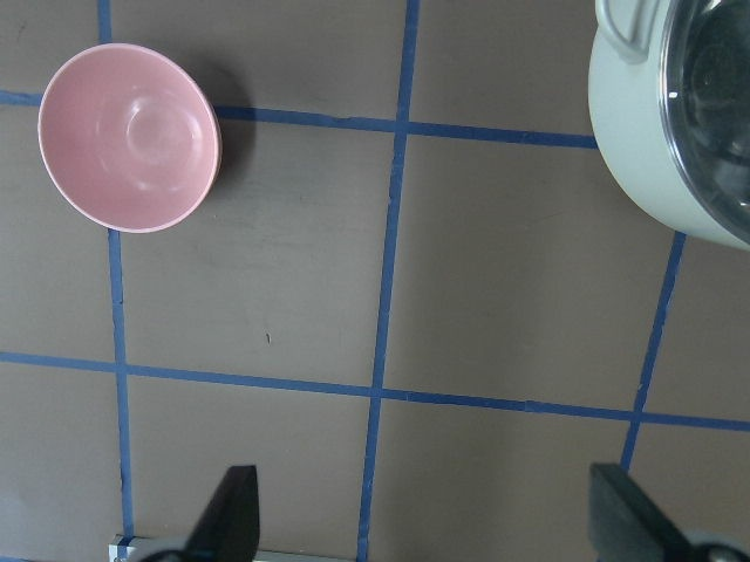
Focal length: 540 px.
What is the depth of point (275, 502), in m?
0.542
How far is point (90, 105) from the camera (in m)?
0.414
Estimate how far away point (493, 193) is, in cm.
45.0
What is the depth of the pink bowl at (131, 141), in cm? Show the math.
Physical span ~ 13.2 cm
Opposite edges: (66, 199), (189, 76)
Span in pixels = sqrt((189 - 66)**2 + (199 - 76)**2) = 174 px
Distance = focal length * physical span / span in pixels = 540 * 13.2 / 174 = 41.0 cm
